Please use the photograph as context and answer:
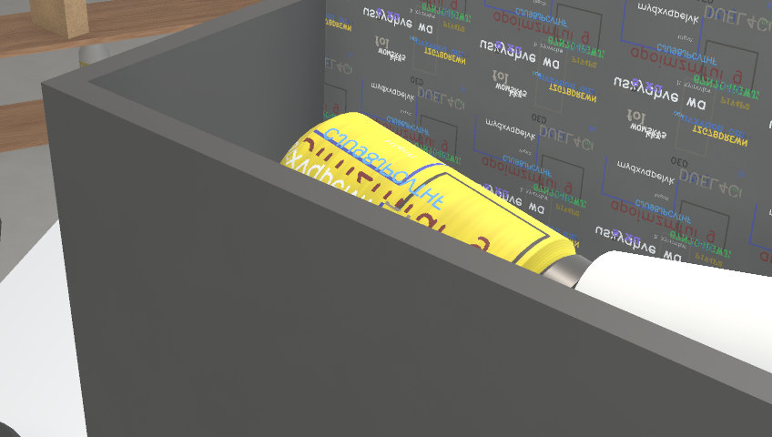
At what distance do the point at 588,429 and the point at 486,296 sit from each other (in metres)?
0.050

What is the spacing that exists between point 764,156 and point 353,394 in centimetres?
17.4

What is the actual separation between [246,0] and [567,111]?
2033mm

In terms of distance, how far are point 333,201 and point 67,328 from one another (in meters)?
0.363

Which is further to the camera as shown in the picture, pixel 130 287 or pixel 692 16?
pixel 130 287

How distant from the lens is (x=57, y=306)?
2.478 ft

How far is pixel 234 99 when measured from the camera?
0.573m

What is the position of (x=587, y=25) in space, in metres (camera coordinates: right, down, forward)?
(0.079, -0.076, 0.497)

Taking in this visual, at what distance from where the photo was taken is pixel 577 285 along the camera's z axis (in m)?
0.447

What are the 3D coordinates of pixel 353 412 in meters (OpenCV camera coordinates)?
(-0.011, 0.069, 0.450)

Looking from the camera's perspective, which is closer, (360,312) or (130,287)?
(360,312)

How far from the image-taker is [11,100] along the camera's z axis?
2.522m

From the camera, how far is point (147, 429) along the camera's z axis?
1.810 feet

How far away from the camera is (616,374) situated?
362 millimetres

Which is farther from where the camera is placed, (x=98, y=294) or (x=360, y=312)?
(x=98, y=294)

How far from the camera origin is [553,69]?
20.23 inches

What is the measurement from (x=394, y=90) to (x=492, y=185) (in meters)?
0.064

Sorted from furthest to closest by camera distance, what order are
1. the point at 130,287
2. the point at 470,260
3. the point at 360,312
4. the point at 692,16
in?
the point at 130,287 → the point at 692,16 → the point at 360,312 → the point at 470,260

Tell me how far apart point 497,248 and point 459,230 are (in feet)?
0.053

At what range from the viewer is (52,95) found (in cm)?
49.9

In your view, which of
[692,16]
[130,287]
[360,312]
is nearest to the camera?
[360,312]

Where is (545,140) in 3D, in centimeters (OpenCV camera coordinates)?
(6.7, -3.2, 52.7)

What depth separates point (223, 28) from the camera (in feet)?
1.817
